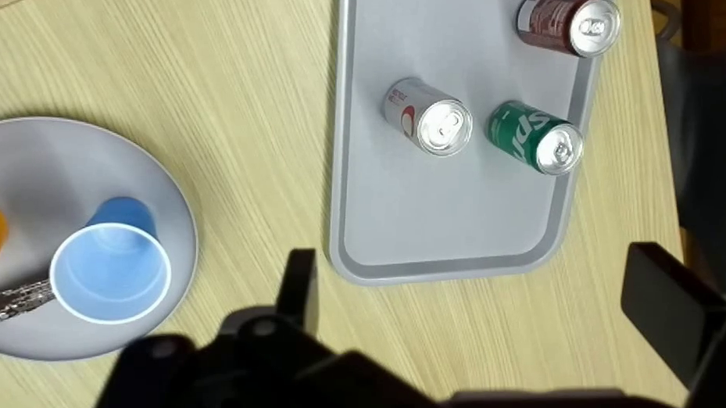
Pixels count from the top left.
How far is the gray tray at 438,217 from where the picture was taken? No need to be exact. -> The camera is 27 in from the gray tray at 438,217.
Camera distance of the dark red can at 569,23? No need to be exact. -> It's roughly 21 in from the lens.
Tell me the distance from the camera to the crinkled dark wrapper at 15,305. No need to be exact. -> It's about 22 in away.
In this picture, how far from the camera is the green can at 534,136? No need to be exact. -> Looks like 22 in.
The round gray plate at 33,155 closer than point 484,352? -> yes
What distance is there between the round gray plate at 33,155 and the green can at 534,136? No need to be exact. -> ~19 in
